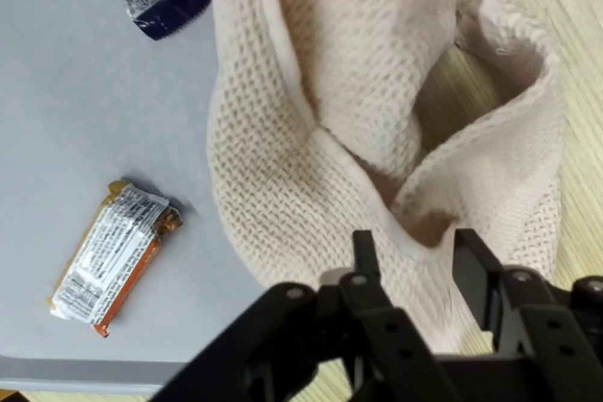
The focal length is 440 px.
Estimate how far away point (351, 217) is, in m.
0.232
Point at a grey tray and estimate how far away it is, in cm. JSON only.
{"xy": [80, 99], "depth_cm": 25.9}
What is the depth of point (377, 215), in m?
0.224
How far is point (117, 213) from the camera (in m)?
0.261
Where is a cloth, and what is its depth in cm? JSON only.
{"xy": [324, 170], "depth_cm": 22.8}
